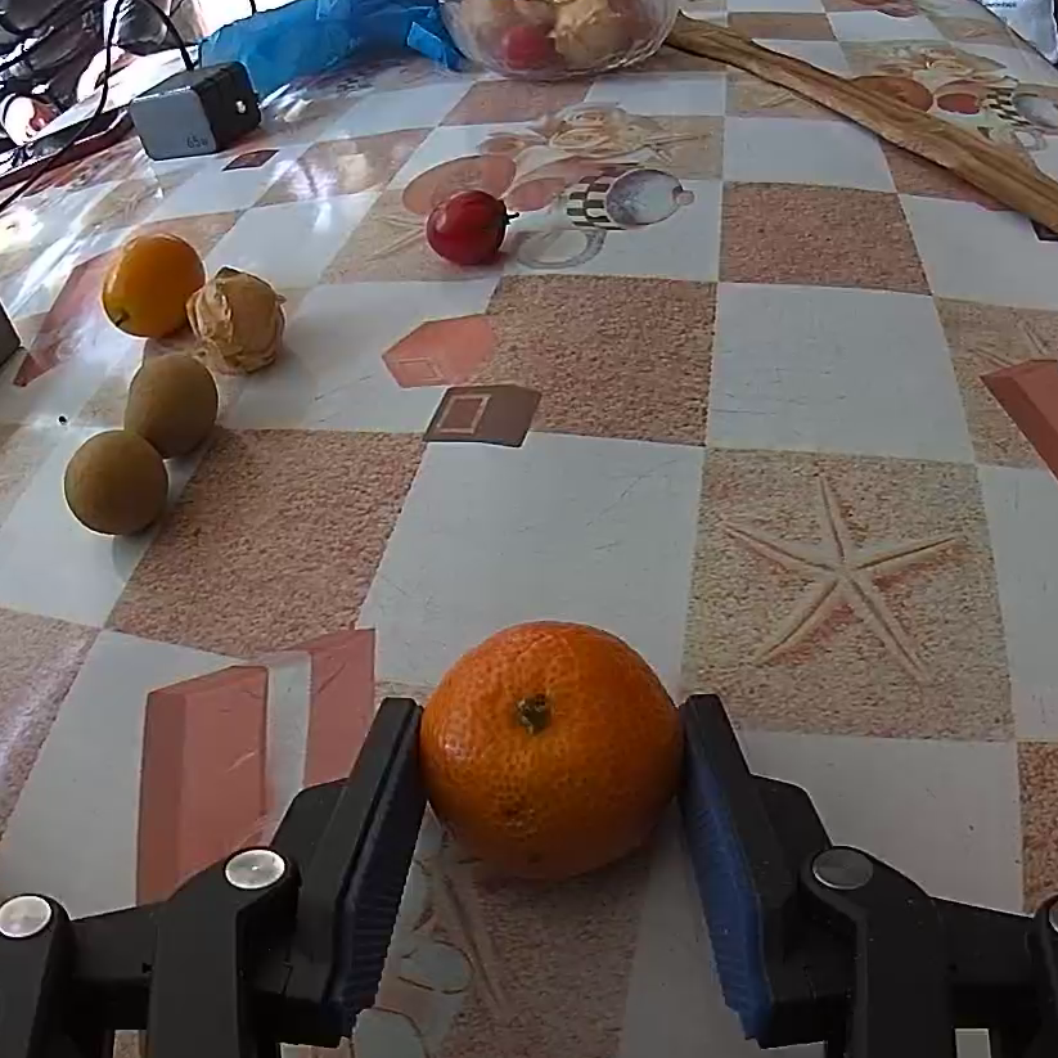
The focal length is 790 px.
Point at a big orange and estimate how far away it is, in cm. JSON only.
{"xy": [548, 741], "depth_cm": 9.9}
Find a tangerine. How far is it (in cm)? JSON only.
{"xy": [156, 271], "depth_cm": 22.1}
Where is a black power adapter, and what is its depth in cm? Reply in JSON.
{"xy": [192, 115], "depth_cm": 34.4}
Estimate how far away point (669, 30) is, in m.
0.334
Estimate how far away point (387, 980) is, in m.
0.106
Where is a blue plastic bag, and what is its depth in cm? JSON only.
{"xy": [377, 4], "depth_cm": 39.3}
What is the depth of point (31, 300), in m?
0.284
